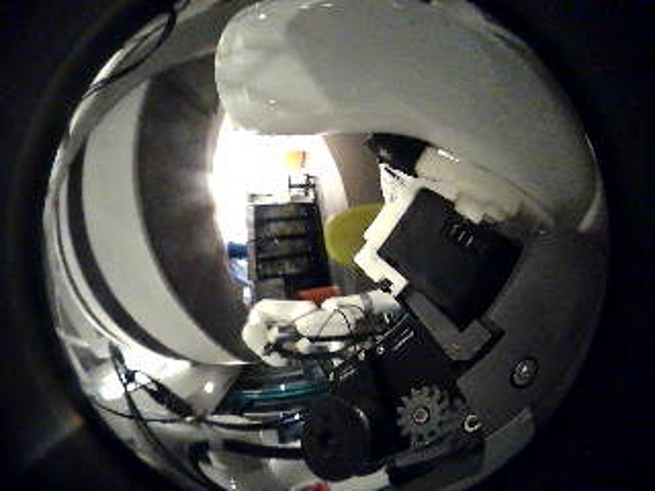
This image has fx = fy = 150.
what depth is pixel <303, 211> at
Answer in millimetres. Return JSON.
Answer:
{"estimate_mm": 3986}
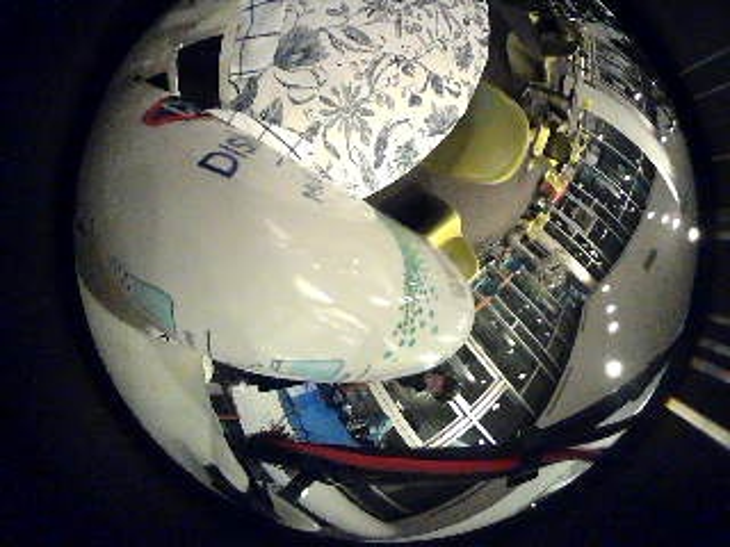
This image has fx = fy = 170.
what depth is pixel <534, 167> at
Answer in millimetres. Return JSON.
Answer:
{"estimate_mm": 2804}
